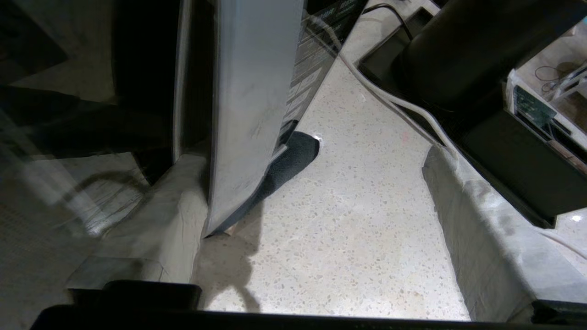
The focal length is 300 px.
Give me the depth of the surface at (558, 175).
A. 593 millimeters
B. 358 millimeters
B.
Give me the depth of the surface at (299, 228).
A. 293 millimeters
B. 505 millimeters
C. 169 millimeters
A.
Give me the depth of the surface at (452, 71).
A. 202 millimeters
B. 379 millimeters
B.
